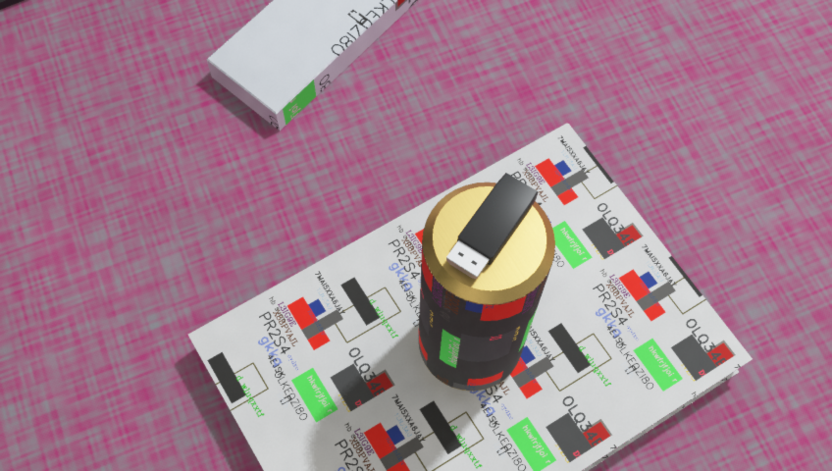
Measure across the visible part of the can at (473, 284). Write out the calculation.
Actual size ≈ 5.2 cm
Opposite edges: (420, 266), (536, 306)
Apparent size = √((536 - 420)² + (306 - 266)²) = 123 px
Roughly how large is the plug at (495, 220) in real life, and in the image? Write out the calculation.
Actual size ≈ 4.4 cm
Opposite edges: (460, 270), (522, 183)
Apparent size = √((522 - 460)² + (270 - 183)²) = 107 px
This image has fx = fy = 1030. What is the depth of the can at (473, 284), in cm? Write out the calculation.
Depth = focal length · actual size / apparent size = 1030 · 5.2 / 123 = 43.5 cm
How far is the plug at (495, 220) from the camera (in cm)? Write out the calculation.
Depth = focal length · actual size / apparent size = 1030 · 4.4 / 107 = 42.4 cm
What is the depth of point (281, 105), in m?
0.589
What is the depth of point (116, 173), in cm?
59.3
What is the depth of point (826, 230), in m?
0.583
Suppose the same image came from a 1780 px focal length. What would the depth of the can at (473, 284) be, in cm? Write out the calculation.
Depth = focal length · actual size / apparent size = 1780 · 5.2 / 123 = 75.3 cm
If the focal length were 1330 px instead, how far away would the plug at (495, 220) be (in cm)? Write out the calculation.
Depth = focal length · actual size / apparent size = 1330 · 4.4 / 107 = 54.7 cm
